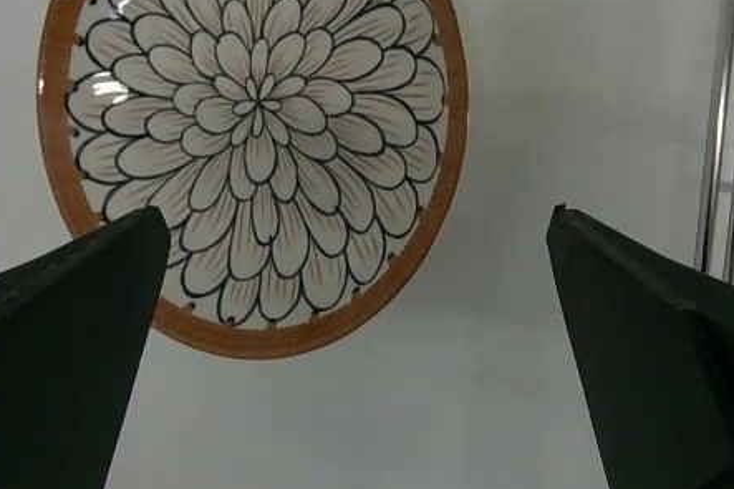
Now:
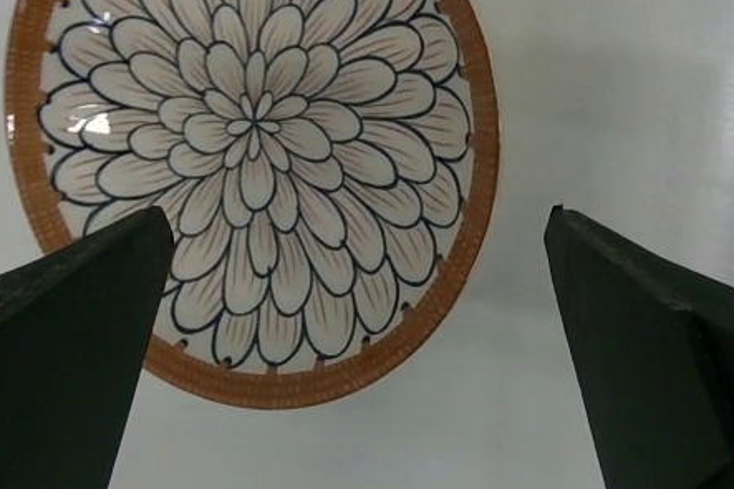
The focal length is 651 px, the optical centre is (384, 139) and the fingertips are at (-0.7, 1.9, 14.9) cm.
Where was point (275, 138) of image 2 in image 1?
[277, 115]
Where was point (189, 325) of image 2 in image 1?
[197, 290]
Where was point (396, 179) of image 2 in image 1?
[384, 146]
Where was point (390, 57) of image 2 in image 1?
[377, 36]
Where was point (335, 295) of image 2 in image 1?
[329, 256]
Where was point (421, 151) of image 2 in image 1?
[405, 118]
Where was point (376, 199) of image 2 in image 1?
[366, 166]
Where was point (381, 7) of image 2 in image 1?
out of view
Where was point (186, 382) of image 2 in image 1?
[193, 339]
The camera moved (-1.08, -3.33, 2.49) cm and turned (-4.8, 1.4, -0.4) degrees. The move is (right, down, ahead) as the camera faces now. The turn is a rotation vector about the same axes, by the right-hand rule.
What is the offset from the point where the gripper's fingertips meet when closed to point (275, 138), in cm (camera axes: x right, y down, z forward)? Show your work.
Match in image 1: (277, 115)
Lens distortion: small
Corrected for the turn = (277, 115) rotated by (4.8, -1.4, 0.4) degrees = (260, 59)
Parallax in y = 59 − 138 = -79 px
Pixels from centre = 59 − 139 = -80 px
Depth = (focal length × move down − pixels from centre × move ahead) / parallax = (651 × (-3.33) − (-80) × 2.49) / (-79) = (-2167.83 − (-199.2)) / (-79) = -1968.63 / (-79) = 24.9 cm
Right of the camera = (x − centre x) × depth / focal length = (275 − 384) × 24.9 / 651 = -4.2 cm
Down from the camera = (y − centre y) × depth / focal length = (138 − 139) × 24.9 / 651 = 0.0 cm
From the fingertips = (right, down, depth) − fingertips = (-4.2, 0.0, 24.9) − (-0.7, 1.9, 14.9) = (-3.5, -1.9, 10.0) cm
Between the fingers? no
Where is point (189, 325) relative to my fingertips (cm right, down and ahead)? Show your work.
Match in image 1: (197, 290)
Lens distortion: small
Corrected for the turn = (197, 290) rotated by (4.8, -1.4, 0.4) degrees = (182, 233)
Parallax in y = 233 − 325 = -92 px
Pixels from centre = 233 − 139 = 94 px
Depth = (focal length × move down − pixels from centre × move ahead) / parallax = (651 × (-3.33) − 94 × 2.49) / (-92) = (-2167.83 − 234.06) / (-92) = -2401.89 / (-92) = 26.1 cm
Right of the camera = (x − centre x) × depth / focal length = (189 − 384) × 26.1 / 651 = -7.8 cm
Down from the camera = (y − centre y) × depth / focal length = (325 − 139) × 26.1 / 651 = 7.5 cm
From the fingertips = (right, down, depth) − fingertips = (-7.8, 7.5, 26.1) − (-0.7, 1.9, 14.9) = (-7.1, 5.6, 11.2) cm
Between the fingers? no
